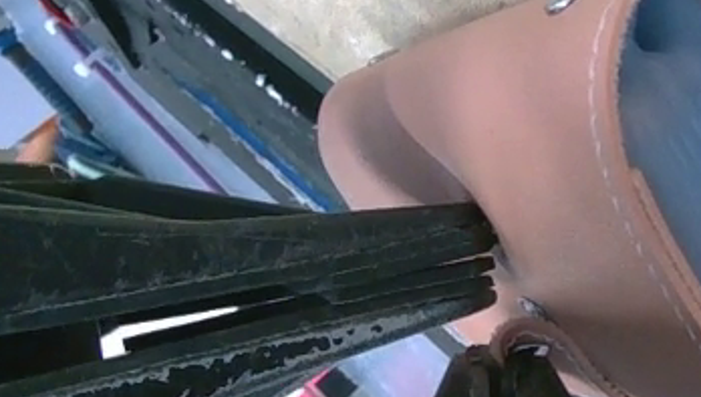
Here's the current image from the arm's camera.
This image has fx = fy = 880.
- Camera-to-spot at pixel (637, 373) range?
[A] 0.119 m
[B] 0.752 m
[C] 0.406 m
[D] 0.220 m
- A
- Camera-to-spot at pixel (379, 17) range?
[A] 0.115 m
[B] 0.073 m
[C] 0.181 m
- C
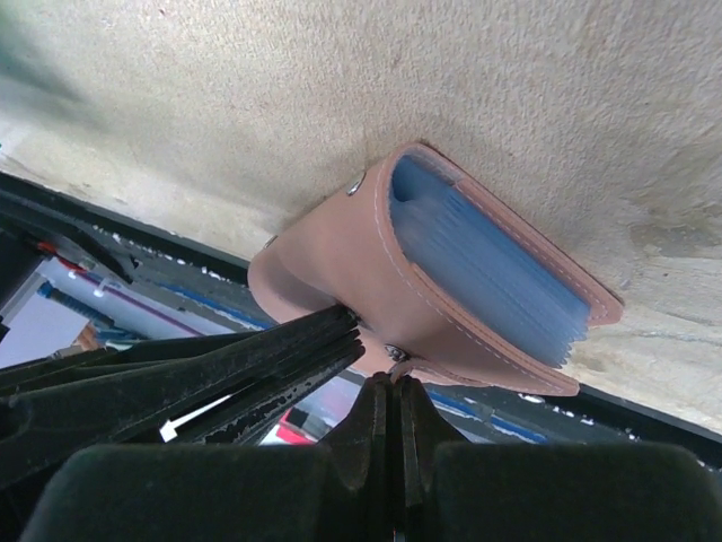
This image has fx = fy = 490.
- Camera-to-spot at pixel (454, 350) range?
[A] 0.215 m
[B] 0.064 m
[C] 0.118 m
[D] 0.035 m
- C
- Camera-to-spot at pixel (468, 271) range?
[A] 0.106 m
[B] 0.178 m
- A
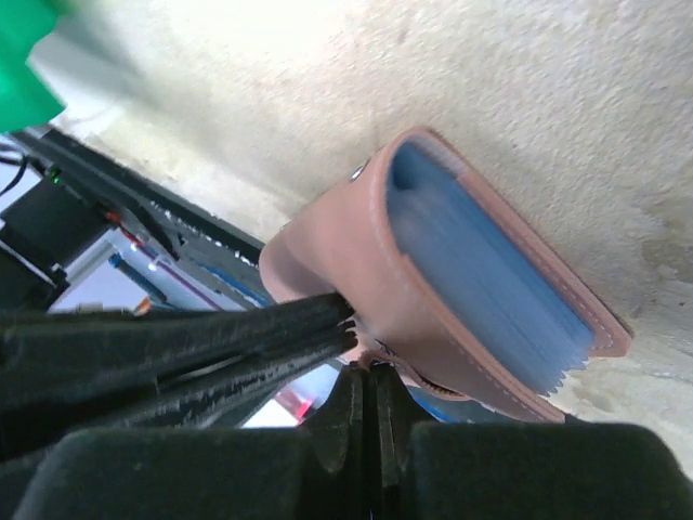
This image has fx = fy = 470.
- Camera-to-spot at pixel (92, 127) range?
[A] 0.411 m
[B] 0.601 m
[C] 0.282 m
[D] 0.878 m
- C
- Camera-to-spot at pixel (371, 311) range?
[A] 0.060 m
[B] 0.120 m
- B
